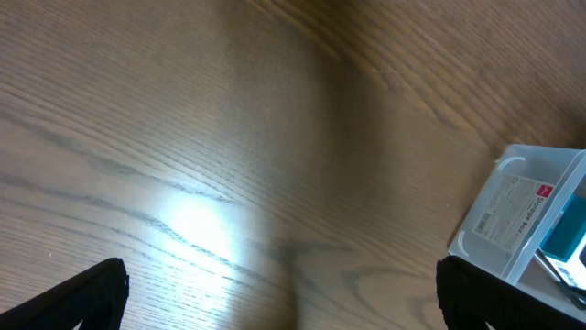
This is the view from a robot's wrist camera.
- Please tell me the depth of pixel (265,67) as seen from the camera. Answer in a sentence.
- Relative to the camera, pixel (265,67) sits at a depth of 29.7 cm.
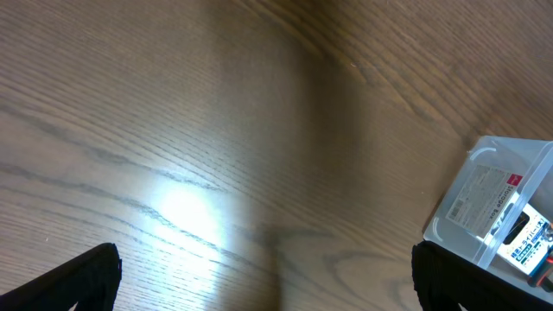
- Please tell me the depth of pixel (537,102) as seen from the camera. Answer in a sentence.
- Relative to the camera, pixel (537,102) sits at a depth of 38.1 cm.
